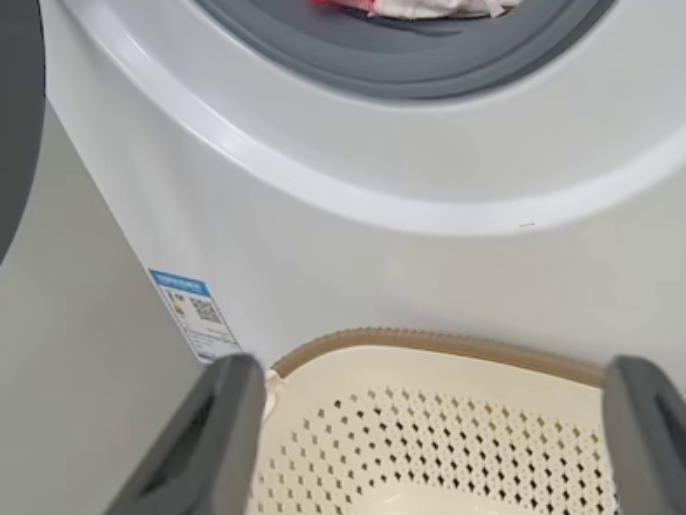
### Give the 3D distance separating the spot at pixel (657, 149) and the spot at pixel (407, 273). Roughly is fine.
Approx. 7 in

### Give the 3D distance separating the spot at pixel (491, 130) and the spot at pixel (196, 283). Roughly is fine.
Approx. 13 in

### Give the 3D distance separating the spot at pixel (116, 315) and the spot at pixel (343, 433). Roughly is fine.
Approx. 16 in

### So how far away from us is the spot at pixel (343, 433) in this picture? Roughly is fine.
Approx. 24 in

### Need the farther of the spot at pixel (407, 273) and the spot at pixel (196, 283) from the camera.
The spot at pixel (196, 283)

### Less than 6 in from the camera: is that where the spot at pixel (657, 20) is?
No

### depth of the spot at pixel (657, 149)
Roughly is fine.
Approx. 16 in

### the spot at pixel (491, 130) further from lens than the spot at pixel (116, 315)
No

